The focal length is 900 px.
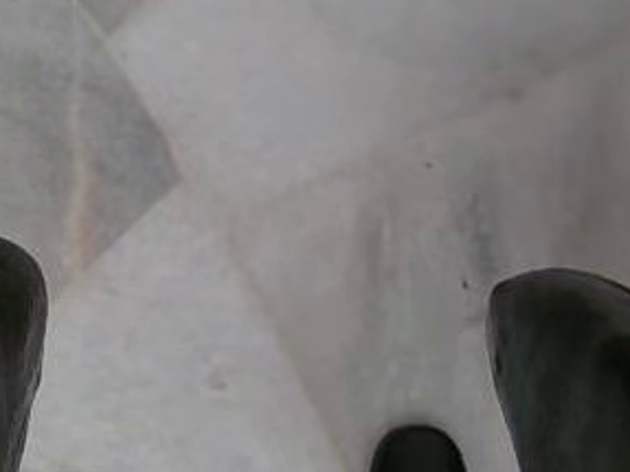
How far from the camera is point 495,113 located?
2.234ft

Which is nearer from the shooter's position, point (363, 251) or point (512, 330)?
point (512, 330)

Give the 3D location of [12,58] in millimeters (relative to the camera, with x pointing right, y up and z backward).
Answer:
(-237, 139, -673)

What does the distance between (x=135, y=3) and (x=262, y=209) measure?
7.56 inches

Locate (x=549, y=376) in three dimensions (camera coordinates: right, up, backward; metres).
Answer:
(0.023, -0.014, -0.090)

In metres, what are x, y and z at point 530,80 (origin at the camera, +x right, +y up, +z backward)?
(0.157, 0.116, -0.686)

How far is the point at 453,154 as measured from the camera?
67.5 cm

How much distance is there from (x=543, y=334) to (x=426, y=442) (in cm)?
55.4

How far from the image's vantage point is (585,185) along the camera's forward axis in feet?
2.216

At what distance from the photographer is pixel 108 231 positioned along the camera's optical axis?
2.146 feet

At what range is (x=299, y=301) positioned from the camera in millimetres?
652

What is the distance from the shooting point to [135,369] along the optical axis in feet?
2.094

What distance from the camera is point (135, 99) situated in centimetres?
67.1

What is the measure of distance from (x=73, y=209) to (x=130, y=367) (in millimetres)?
127

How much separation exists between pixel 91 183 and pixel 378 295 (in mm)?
230

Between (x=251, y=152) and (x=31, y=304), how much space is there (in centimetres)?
57.5

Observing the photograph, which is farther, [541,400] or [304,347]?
[304,347]

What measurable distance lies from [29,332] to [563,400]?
55 mm

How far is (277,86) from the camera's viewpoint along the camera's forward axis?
678mm

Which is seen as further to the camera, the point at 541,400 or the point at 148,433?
the point at 148,433

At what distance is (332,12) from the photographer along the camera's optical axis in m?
0.688
